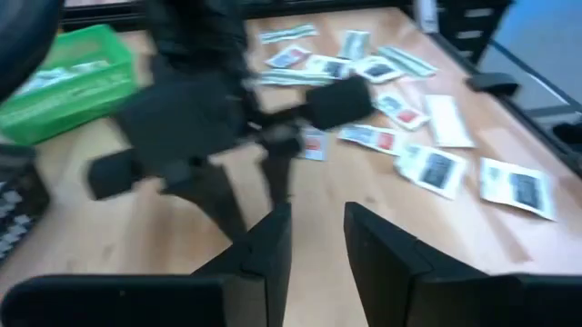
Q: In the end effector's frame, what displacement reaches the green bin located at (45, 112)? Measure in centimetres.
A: The fingertips need to go 25.9 cm left, 0.7 cm up and 19.6 cm forward.
